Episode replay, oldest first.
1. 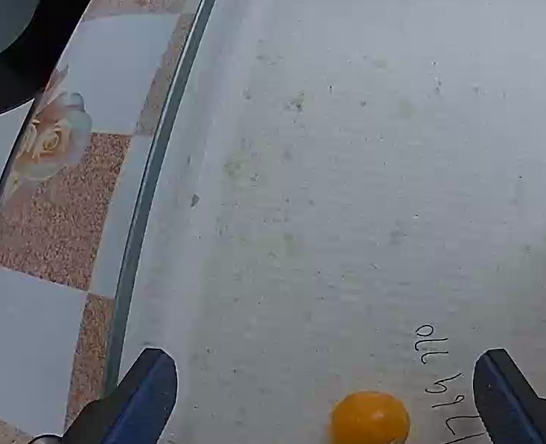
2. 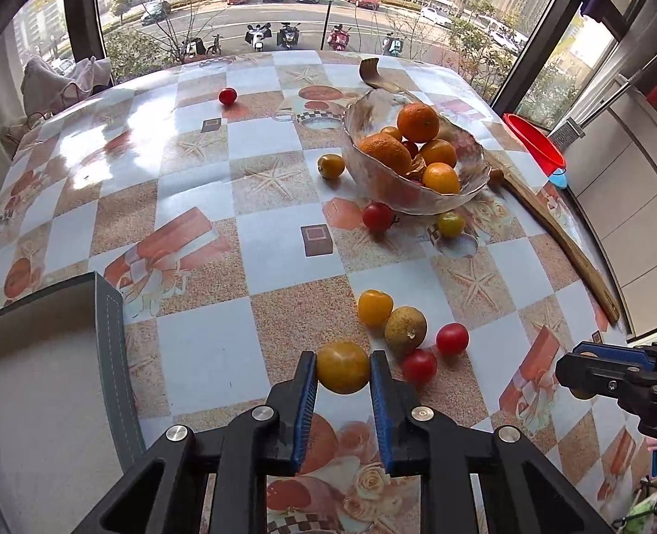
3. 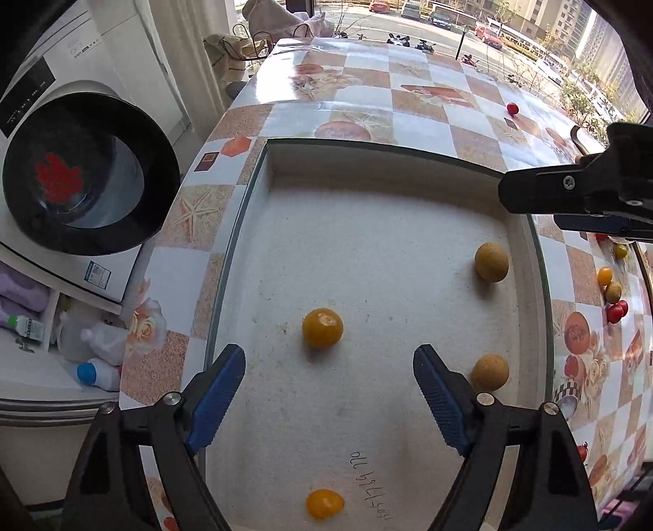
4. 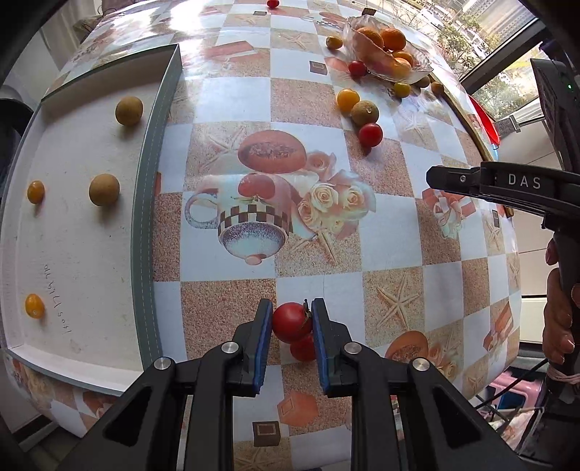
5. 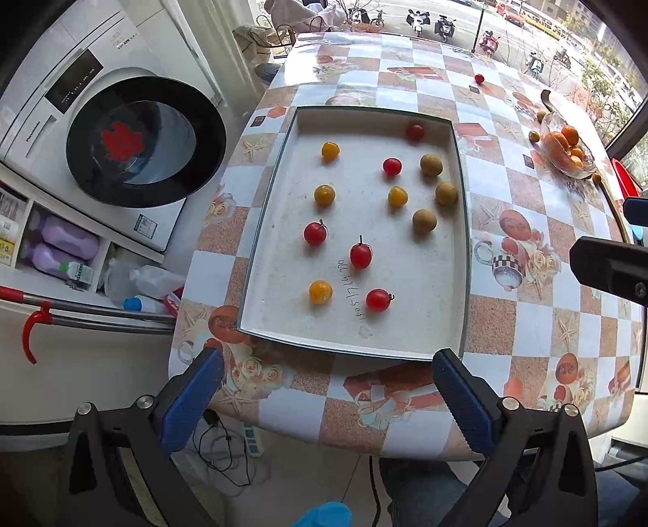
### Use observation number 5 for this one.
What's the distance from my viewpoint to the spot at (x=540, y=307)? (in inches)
Roughly 8.5 inches from the viewpoint.

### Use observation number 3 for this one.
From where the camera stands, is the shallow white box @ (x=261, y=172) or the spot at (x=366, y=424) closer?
The spot at (x=366, y=424) is in front.

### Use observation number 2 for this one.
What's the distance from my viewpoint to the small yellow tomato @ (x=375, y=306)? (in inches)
6.5 inches or so.

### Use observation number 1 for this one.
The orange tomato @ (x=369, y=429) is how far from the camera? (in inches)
Roughly 4.3 inches from the viewpoint.

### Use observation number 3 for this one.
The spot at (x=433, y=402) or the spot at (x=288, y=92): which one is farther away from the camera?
The spot at (x=288, y=92) is the farther one.

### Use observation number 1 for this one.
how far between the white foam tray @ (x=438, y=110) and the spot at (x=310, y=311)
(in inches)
Estimated: 3.2 inches.

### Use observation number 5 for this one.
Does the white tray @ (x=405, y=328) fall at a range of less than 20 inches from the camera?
Yes.

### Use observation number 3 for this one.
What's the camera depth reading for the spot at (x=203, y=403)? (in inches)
Maybe 2.7 inches.

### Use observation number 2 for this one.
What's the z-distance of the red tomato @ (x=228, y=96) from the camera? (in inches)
About 10.1 inches from the camera.

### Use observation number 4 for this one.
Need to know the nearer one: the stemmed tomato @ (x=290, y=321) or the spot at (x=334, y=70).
That's the stemmed tomato @ (x=290, y=321).

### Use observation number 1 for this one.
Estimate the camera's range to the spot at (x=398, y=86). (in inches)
Depth: 6.1 inches.

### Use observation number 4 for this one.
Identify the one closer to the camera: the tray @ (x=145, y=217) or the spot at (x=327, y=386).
The spot at (x=327, y=386) is closer to the camera.

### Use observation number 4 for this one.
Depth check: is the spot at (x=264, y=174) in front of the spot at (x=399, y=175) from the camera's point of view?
Yes.

